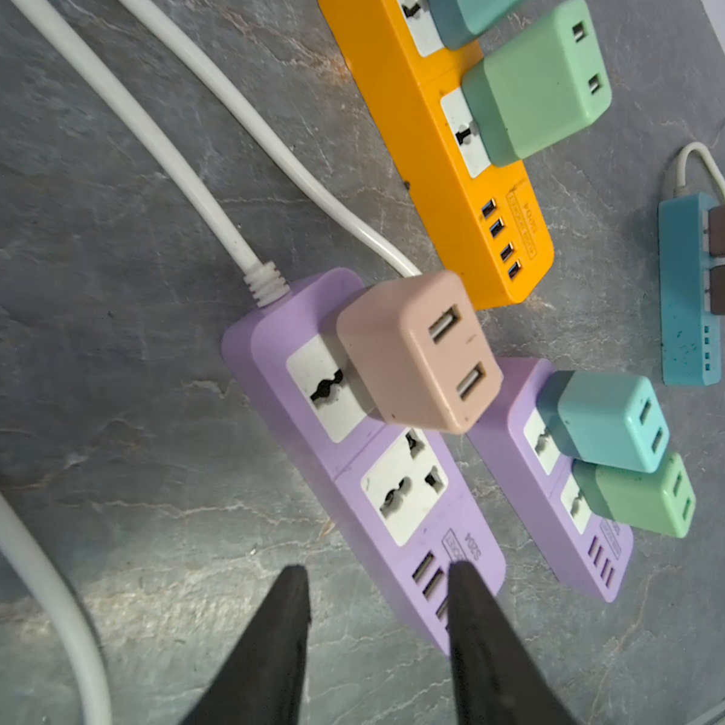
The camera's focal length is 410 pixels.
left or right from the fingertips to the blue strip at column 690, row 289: right
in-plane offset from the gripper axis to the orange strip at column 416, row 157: right: 2 centimeters, then up: 8 centimeters
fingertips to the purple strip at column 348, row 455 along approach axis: 5 centimeters
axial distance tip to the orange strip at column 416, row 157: 14 centimeters
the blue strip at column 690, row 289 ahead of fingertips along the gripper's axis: 28 centimeters
